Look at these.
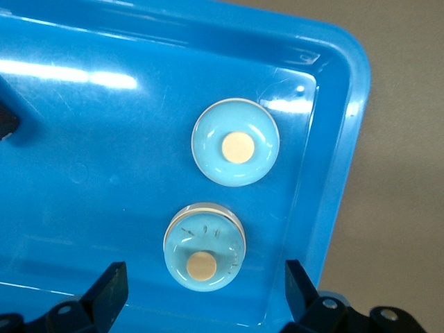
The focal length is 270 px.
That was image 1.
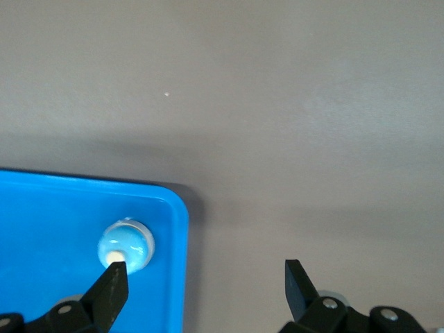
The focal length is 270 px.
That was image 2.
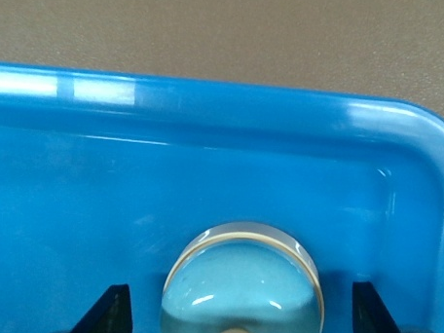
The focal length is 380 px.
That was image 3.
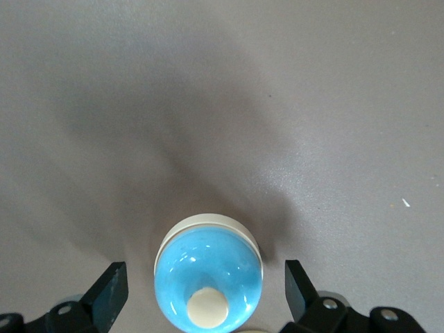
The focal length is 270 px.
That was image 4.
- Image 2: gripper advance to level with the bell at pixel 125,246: 0.139 metres
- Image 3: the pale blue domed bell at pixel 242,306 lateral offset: right: 0.003 metres
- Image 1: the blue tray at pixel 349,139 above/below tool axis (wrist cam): up: 0.077 metres
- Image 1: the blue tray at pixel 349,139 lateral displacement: right: 0.094 metres
